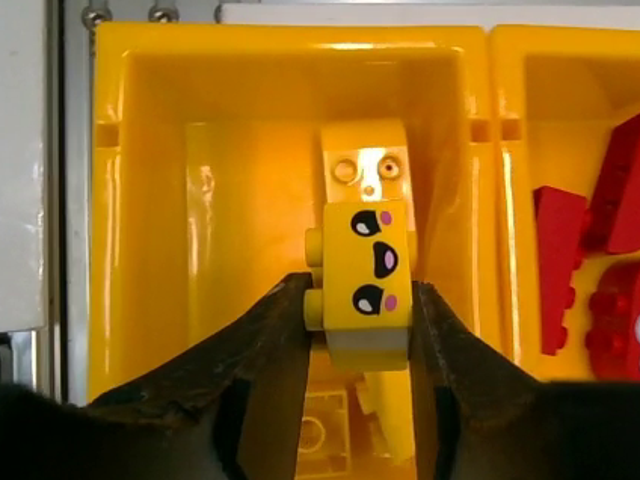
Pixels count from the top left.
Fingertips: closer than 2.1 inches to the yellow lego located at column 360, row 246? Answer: yes
